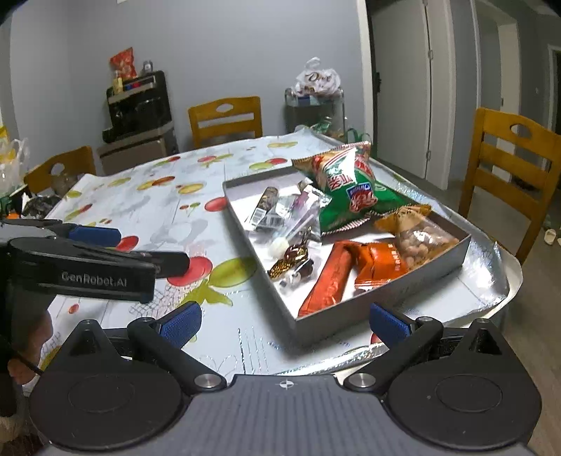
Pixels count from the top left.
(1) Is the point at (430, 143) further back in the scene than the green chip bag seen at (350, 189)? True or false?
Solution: true
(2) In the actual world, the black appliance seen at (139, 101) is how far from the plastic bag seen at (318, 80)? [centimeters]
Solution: 105.1 cm
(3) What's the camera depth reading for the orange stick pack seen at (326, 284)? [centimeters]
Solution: 22.2 cm
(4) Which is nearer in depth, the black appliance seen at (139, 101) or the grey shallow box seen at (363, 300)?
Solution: the grey shallow box
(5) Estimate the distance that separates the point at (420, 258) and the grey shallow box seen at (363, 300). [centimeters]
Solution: 8.8 cm
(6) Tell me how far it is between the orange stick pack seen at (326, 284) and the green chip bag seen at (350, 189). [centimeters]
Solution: 11.9 cm
